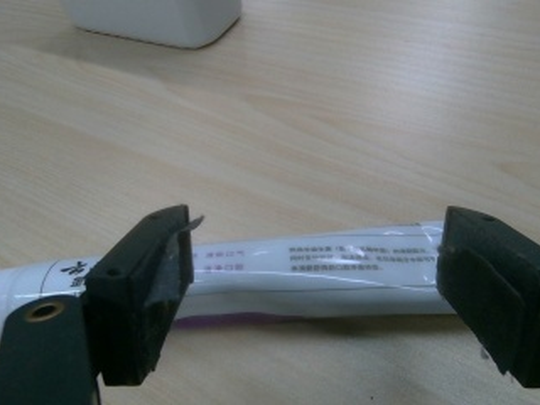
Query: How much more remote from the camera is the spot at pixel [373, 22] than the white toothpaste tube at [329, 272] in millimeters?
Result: It's 138 mm farther away.
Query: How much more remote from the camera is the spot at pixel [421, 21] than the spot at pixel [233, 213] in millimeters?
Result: It's 81 mm farther away.
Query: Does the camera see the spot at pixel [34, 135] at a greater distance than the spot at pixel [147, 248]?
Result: yes
